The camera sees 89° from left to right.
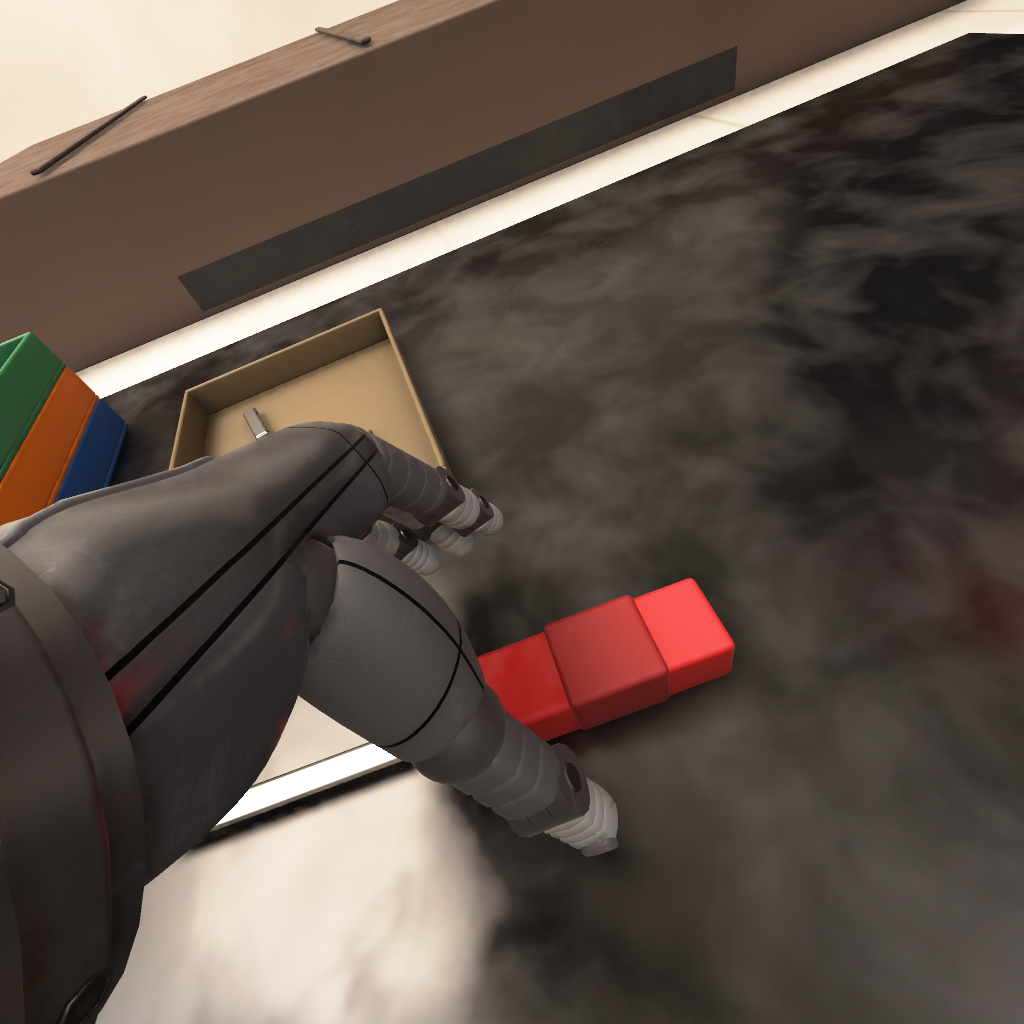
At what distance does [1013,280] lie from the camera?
242 millimetres

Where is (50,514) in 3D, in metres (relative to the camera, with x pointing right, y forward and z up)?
(-0.052, 0.058, 0.000)

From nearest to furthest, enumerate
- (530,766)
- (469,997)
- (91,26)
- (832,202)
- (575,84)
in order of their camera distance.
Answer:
(530,766) < (469,997) < (832,202) < (575,84) < (91,26)

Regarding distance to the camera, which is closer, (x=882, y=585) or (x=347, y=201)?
(x=882, y=585)

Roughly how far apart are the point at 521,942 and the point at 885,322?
0.290 m

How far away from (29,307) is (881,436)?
2.159 ft

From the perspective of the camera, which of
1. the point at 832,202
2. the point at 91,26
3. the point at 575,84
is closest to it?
the point at 832,202

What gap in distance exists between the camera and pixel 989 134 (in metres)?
0.335

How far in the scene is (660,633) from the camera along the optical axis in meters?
0.153

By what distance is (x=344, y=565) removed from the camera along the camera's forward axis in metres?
0.075

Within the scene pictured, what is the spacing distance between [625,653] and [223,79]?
89.6 cm

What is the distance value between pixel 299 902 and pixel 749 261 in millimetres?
371

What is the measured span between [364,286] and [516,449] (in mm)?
310

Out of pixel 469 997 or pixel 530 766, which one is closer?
pixel 530 766

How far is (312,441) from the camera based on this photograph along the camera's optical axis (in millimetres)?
95

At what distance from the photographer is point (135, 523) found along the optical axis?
5.7 cm

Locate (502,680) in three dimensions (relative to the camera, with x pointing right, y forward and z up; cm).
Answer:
(-0.3, 15.6, -5.1)

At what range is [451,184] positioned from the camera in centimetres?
51.2

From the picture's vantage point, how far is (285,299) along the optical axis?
1.634 feet

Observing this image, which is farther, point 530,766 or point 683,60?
point 683,60

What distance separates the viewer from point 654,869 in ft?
0.440

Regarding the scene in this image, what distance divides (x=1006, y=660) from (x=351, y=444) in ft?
0.605

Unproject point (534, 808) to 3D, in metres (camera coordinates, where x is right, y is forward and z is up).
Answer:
(0.004, 0.099, -0.057)
